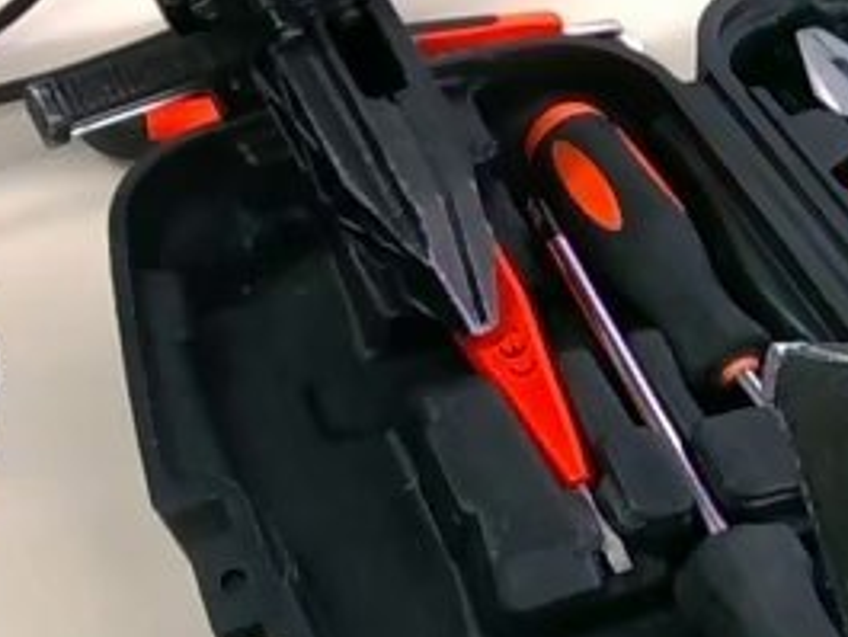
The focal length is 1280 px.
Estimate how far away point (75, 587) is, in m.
0.258
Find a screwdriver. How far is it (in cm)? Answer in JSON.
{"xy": [622, 216], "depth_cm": 27.7}
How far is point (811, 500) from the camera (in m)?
0.099
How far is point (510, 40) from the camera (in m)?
0.343
